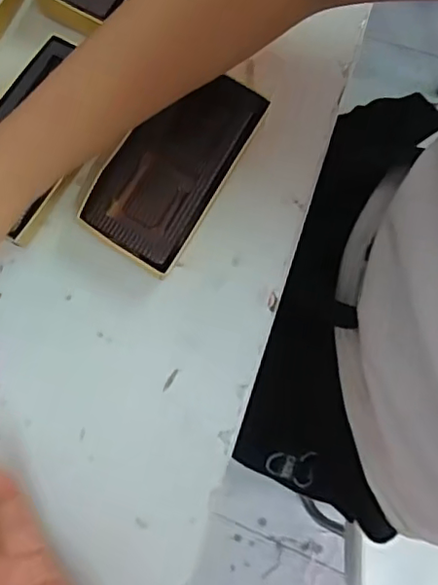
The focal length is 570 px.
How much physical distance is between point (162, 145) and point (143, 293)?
3.28 inches

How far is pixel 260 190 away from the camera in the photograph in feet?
1.106

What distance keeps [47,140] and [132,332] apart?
0.122 metres

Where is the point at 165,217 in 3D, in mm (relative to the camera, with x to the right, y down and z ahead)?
(-30, -41, 308)

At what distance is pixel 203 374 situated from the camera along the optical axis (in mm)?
326

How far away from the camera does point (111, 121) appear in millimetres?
258

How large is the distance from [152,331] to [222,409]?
0.053 m

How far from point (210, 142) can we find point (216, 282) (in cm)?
7.8

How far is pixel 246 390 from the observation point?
32.8cm

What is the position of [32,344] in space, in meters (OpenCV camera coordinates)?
(-0.105, 0.027, 0.320)

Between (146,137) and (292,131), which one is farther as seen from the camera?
(292,131)

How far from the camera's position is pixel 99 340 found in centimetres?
32.3

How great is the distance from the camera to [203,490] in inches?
12.70

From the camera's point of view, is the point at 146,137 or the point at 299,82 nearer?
the point at 146,137

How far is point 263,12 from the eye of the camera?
10.03 inches

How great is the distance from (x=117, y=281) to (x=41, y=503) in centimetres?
11.6

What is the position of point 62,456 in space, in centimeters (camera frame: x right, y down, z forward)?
(-8.4, 8.1, 31.6)

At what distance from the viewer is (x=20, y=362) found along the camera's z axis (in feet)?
1.047

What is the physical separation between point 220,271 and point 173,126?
0.281ft

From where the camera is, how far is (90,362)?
32.1 centimetres
